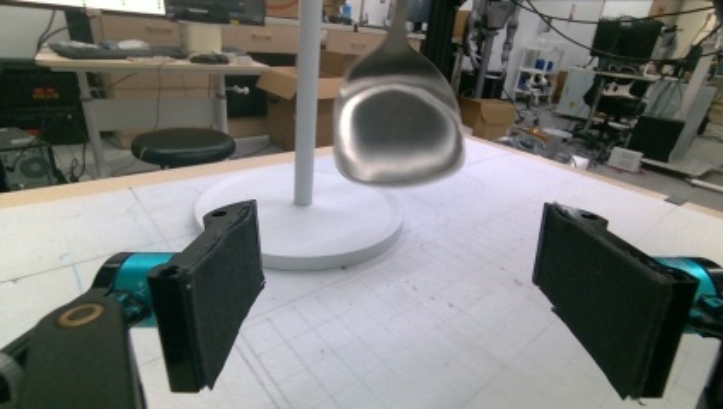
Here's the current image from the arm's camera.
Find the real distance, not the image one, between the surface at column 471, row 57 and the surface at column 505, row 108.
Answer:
~0.96 metres
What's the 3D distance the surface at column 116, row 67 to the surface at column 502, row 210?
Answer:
~1.52 metres
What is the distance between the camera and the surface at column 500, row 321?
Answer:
~0.27 metres
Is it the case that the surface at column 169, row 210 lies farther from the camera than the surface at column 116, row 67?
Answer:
no
